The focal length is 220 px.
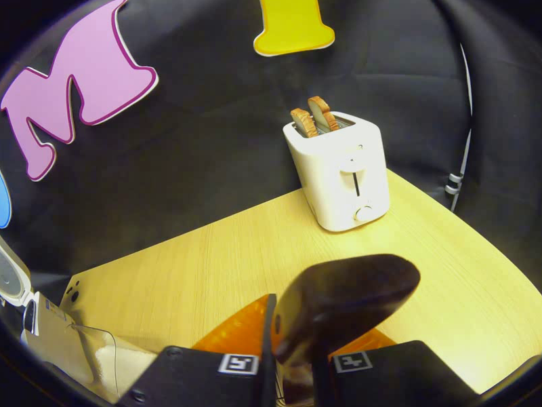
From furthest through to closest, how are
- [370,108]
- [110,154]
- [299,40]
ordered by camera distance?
[370,108] > [110,154] > [299,40]

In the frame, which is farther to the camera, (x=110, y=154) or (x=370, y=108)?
(x=370, y=108)

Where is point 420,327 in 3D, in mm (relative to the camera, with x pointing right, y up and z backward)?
(163, -157, -159)

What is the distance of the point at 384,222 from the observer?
12.50 inches

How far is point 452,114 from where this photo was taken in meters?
0.321

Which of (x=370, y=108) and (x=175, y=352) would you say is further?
(x=370, y=108)

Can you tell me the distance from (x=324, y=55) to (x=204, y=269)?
51.1 centimetres

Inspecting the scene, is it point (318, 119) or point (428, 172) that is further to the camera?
point (428, 172)

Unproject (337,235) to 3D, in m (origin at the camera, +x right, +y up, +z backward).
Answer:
(0.108, -0.059, -0.336)

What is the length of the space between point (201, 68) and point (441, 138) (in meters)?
0.522

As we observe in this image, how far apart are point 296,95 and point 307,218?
263 mm

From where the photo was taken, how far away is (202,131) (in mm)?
349

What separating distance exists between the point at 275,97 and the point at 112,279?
63.4 cm

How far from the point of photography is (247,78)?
0.306m

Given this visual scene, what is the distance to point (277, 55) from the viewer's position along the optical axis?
0.289 m

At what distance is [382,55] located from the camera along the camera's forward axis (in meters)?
0.286

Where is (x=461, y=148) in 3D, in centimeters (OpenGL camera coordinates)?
(47.0, 15.8, -36.5)

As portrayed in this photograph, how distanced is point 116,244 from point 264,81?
0.553 metres

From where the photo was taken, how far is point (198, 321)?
276 millimetres

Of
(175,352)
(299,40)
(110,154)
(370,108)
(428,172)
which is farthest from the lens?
(428,172)

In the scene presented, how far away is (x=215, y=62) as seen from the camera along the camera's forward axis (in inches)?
10.57

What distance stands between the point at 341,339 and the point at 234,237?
0.378 m

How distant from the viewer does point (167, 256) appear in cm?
45.1
